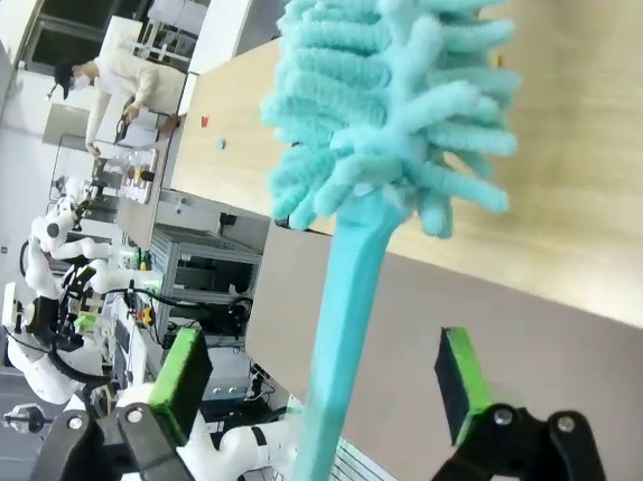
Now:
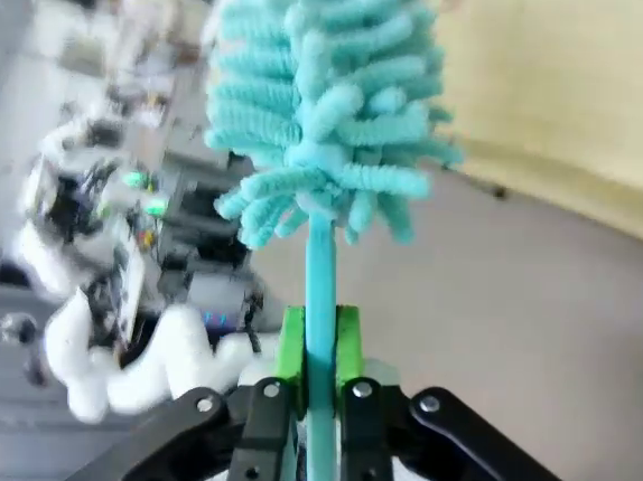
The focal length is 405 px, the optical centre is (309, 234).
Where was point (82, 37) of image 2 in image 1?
[62, 111]
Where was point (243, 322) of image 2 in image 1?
[252, 391]
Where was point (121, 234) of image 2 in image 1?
[119, 313]
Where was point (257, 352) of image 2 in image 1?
[261, 445]
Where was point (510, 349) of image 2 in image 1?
hidden
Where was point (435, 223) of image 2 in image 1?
[430, 300]
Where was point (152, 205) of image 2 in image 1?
[147, 283]
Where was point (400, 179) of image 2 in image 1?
moved
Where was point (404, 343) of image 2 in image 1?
[412, 428]
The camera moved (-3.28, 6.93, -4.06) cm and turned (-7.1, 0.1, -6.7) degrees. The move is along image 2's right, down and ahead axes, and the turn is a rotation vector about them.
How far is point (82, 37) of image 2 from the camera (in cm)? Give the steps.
In image 1: (62, 111)
Lens distortion: too large to triangulate
Depth ≈ 469.1 cm
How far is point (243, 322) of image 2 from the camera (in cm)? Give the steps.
In image 1: (252, 391)
Lens distortion: too large to triangulate
Depth ≈ 258.5 cm
